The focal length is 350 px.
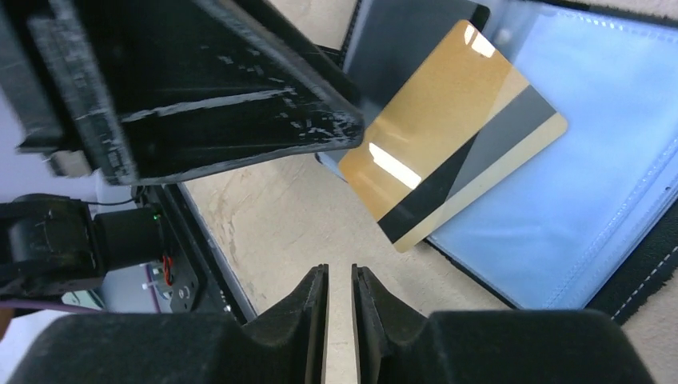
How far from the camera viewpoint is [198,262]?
349 mm

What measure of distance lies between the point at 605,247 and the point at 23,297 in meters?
0.415

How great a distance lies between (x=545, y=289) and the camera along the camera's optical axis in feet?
0.401

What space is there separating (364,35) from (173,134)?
0.311 ft

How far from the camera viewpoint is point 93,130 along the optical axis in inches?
3.92

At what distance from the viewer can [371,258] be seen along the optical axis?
191 mm

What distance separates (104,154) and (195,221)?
0.270 m

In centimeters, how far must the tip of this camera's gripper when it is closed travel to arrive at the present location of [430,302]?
5.1

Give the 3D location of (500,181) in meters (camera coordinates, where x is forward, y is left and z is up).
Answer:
(0.128, -0.058, 0.005)

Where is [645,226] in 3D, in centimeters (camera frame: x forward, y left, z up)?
(10.0, -8.8, -0.9)

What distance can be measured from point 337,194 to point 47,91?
137 millimetres

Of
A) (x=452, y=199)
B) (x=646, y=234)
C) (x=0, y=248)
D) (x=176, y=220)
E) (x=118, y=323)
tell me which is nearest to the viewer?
(x=118, y=323)

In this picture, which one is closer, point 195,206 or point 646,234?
point 646,234

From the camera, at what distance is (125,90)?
10.2 centimetres

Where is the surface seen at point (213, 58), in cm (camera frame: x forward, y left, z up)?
(10.5, 4.0, 4.2)

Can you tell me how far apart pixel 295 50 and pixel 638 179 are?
127 millimetres

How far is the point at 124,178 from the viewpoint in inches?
4.29

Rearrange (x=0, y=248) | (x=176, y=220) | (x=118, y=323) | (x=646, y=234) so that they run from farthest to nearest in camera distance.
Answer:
1. (x=176, y=220)
2. (x=0, y=248)
3. (x=646, y=234)
4. (x=118, y=323)

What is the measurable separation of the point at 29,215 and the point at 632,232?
413 mm

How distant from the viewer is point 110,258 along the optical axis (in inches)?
13.68

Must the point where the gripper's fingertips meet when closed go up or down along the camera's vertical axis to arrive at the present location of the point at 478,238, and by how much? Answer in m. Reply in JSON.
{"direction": "up", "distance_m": 0.019}

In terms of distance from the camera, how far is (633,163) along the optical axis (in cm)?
10.0

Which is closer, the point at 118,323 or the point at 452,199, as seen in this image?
the point at 118,323

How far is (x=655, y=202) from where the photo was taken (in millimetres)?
98

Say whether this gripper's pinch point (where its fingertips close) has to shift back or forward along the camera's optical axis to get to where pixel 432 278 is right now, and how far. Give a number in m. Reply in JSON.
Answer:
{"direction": "forward", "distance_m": 0.019}

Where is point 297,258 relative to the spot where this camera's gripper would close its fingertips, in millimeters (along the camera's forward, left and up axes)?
(94, 31, -8)

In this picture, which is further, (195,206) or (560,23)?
(195,206)
